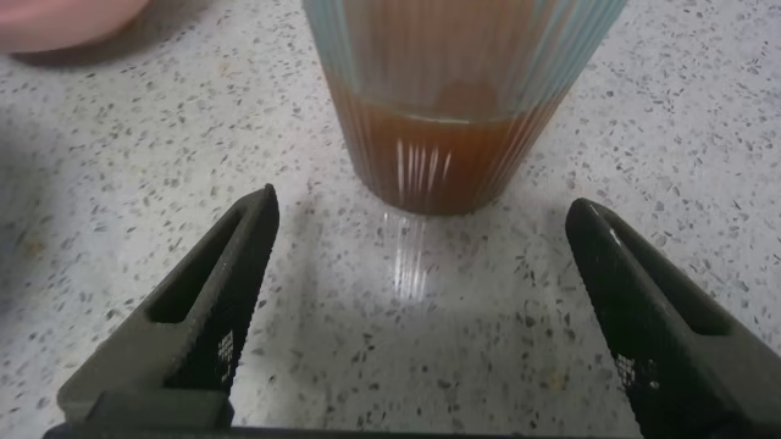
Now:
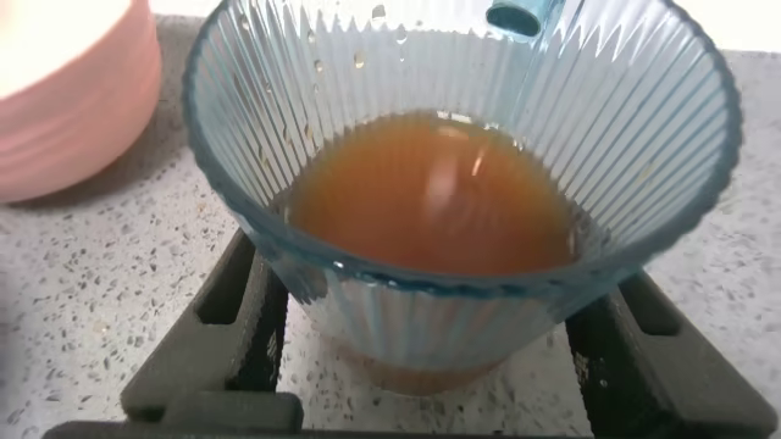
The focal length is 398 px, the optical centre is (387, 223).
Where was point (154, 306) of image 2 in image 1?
[186, 153]
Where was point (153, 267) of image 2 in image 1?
[181, 120]
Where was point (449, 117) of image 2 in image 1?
out of view
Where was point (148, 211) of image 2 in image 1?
[171, 70]
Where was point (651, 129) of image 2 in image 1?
out of view
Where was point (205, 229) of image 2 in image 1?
[230, 86]
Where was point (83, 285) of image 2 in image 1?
[115, 136]
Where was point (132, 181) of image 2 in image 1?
[152, 42]
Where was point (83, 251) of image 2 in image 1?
[111, 106]
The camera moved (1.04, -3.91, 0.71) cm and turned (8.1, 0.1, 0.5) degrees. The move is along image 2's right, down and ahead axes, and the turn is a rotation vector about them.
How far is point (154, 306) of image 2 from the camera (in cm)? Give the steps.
Match in image 1: (186, 153)
Lens distortion: small
Without the rotation = (186, 153) rotated by (-8.1, -0.1, -0.5) degrees = (188, 212)
Disparity in y = 212 - 306 = -94 px
Pixels from centre = 212 - 223 = -11 px
Depth = (focal length * move down - pixels from centre * move ahead) / disparity = (398 * (-3.91) - (-11) * 0.71) / (-94) = (-1556.18 - (-7.81)) / (-94) = -1548.37 / (-94) = 16.5 cm
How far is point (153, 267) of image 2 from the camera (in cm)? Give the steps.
Match in image 1: (181, 120)
Lens distortion: small
Without the rotation = (181, 120) rotated by (-8.1, -0.1, -0.5) degrees = (185, 180)
Disparity in y = 180 - 267 = -87 px
Pixels from centre = 180 - 223 = -43 px
Depth = (focal length * move down - pixels from centre * move ahead) / disparity = (398 * (-3.91) - (-43) * 0.71) / (-87) = (-1556.18 - (-30.53)) / (-87) = -1525.65 / (-87) = 17.5 cm
